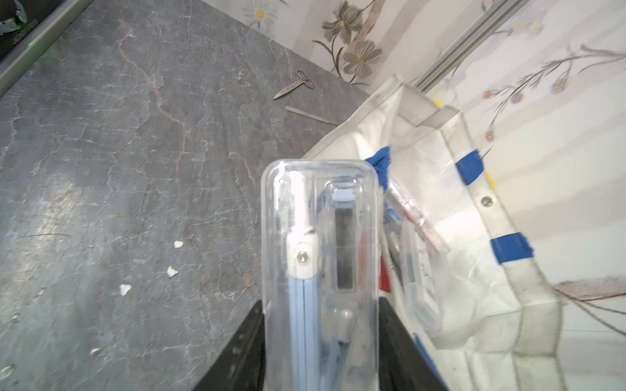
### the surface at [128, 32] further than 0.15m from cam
Yep.

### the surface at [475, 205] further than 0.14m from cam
Yep.

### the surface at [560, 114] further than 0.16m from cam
Yep.

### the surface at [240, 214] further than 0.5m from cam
Nope.

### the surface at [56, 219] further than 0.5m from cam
Nope.

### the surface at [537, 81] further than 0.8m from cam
Nope.

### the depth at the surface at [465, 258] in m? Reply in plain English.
The camera sees the surface at [465, 258] at a depth of 0.307m.

